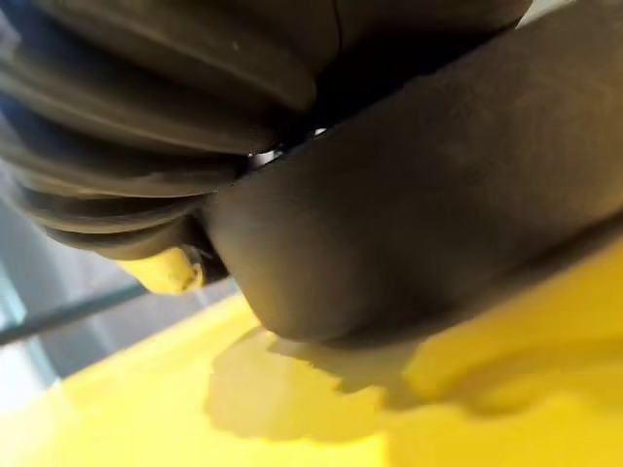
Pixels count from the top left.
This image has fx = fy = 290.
Q: How far into the scene is point (419, 181), counting from the camera? (in mm) Say it as you would aloud.
A: Seventy-six millimetres
Q: Distance of the housing at (409, 213) from the lens? (in mm) Say it as you would aloud.
A: Seventy-nine millimetres
Q: Looking at this photo, what's the depth of point (497, 407)? (in mm) Say it as you would aloud.
A: Forty-six millimetres
Q: Point (234, 235) — depth? (in mm) Say it as you would aloud.
A: Ninety millimetres
Q: What is the depth value of point (484, 147)? (in mm) Say it as you would aloud.
A: Seventy-four millimetres
